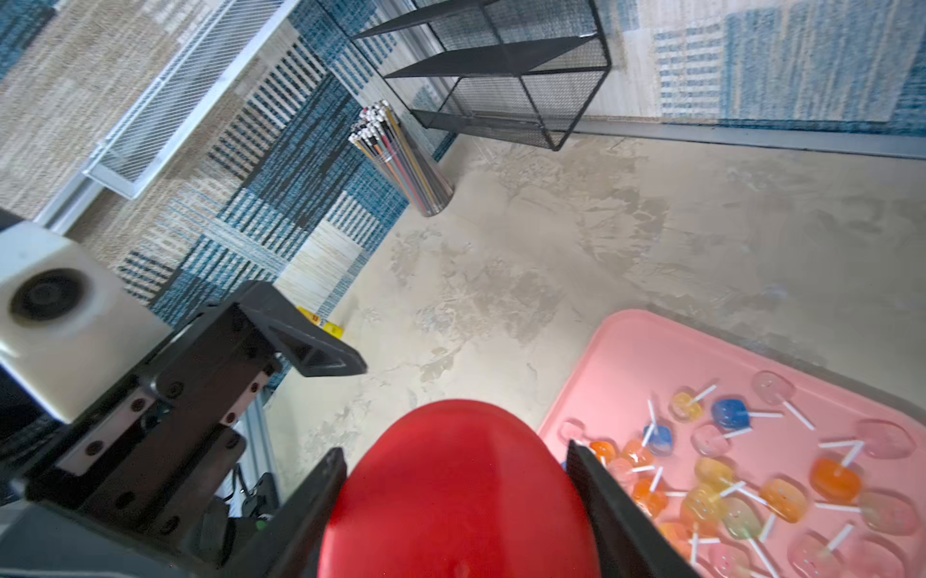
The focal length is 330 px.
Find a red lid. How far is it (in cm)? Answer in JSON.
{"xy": [458, 500], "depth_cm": 7.4}
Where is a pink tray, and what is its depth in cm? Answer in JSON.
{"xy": [647, 356], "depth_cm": 31.2}
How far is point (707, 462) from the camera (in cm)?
25.3
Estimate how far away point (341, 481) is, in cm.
8.8
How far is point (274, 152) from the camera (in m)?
0.589
